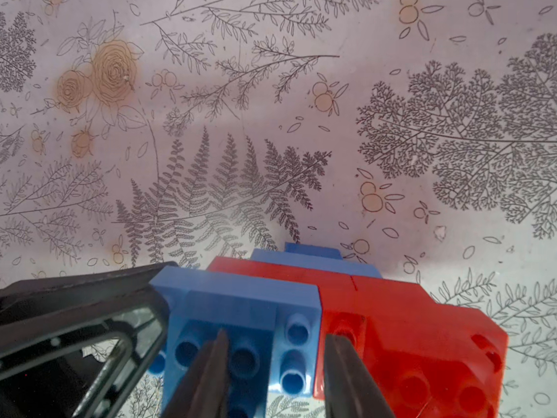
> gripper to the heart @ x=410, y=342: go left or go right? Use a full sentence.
Compared with the jaws, the heart @ x=410, y=342 is off to the right.
